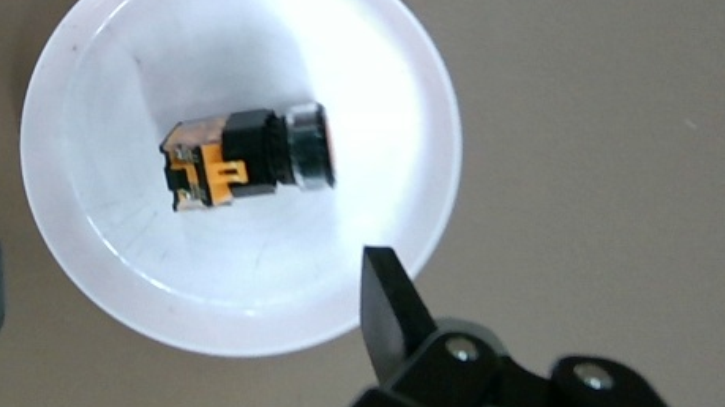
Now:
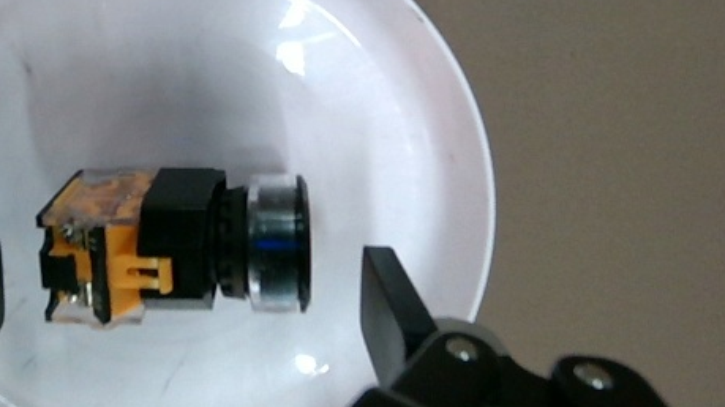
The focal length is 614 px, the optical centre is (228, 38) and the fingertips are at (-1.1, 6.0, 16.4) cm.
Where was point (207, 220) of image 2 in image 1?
[263, 136]
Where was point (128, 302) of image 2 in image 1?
[222, 191]
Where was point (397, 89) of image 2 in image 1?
[381, 40]
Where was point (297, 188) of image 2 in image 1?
[318, 111]
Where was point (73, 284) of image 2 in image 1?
[187, 186]
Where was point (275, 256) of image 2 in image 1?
[308, 153]
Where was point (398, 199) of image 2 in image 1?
[391, 112]
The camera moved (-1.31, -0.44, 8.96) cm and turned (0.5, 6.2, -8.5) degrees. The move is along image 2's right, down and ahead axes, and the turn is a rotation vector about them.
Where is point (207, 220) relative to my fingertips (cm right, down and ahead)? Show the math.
Same point in image 1: (263, 136)
Lens distortion: small
Without the rotation = (263, 136) rotated by (-0.5, -6.2, 8.5) degrees = (181, 141)
Shift in y = 141 - 220 = -79 px
Pixels from centre = 141 - 38 = 103 px
Depth = (focal length * move down - pixels from centre * move ahead) / shift = (614 * (-0.44) - 103 * 8.96) / (-79) = (-270.16 - 922.88) / (-79) = -1193.04 / (-79) = 15.1 cm
Right of the camera = (x - centre x) * depth / focal length = (207 - 228) * 15.1 / 614 = -0.5 cm
Down from the camera = (y - centre y) * depth / focal length = (220 - 38) * 15.1 / 614 = 4.5 cm
Offset = (right, down, depth) - fingertips = (-0.5, 4.5, 15.1) - (-1.1, 6.0, 16.4) = (0.6, -1.5, -1.3) cm
Is that point where the fingertips would close? maybe
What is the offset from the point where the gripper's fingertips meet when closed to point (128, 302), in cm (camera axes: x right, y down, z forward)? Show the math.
Same point in image 1: (222, 191)
Lens distortion: small
Without the rotation = (222, 191) rotated by (-0.5, -6.2, 8.5) degrees = (132, 191)
Shift in y = 191 - 302 = -111 px
Pixels from centre = 191 - 38 = 153 px
Depth = (focal length * move down - pixels from centre * move ahead) / shift = (614 * (-0.44) - 153 * 8.96) / (-111) = (-270.16 - 1370.88) / (-111) = -1641.04 / (-111) = 14.8 cm
Right of the camera = (x - centre x) * depth / focal length = (128 - 228) * 14.8 / 614 = -2.4 cm
Down from the camera = (y - centre y) * depth / focal length = (302 - 38) * 14.8 / 614 = 6.4 cm
Offset = (right, down, depth) - fingertips = (-2.4, 6.4, 14.8) - (-1.1, 6.0, 16.4) = (-1.3, 0.4, -1.6) cm
Is that point where the fingertips would close? yes
